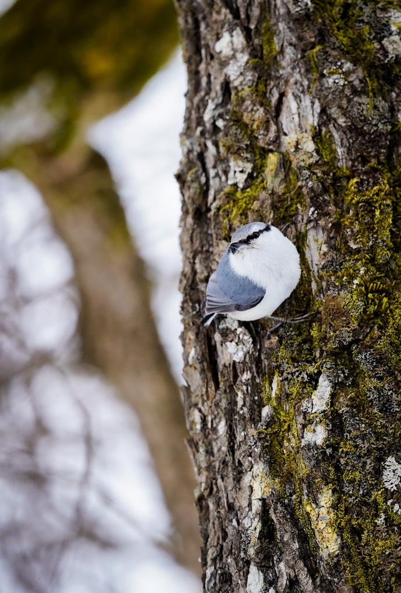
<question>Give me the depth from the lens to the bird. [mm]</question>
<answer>~505 mm</answer>
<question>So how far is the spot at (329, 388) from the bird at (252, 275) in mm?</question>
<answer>~128 mm</answer>
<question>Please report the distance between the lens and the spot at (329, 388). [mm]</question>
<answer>~424 mm</answer>
